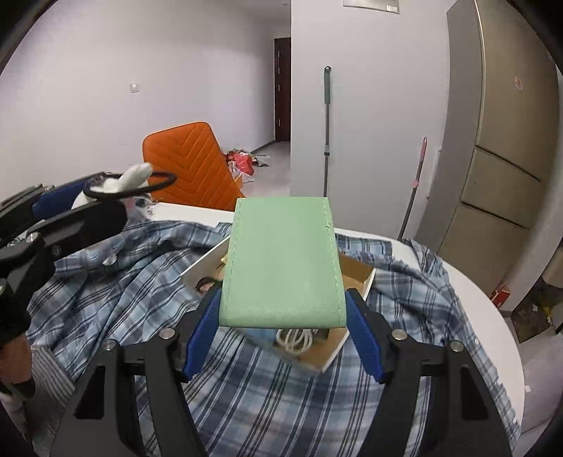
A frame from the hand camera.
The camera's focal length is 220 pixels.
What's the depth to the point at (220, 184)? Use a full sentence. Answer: From the lens, the point at (220, 184) is about 99.4 centimeters away.
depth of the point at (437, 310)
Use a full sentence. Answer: Looking through the camera, the point at (437, 310) is about 23.5 centimeters away.
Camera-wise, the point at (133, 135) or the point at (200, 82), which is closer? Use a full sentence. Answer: Comparing the point at (133, 135) with the point at (200, 82), the nearer to the camera is the point at (133, 135).
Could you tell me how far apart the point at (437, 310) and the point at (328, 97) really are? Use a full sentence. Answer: The distance separating the point at (437, 310) and the point at (328, 97) is roughly 123.1 centimeters.
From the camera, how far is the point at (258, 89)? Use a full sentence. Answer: From where the picture was taken, the point at (258, 89) is about 299.1 centimeters away.
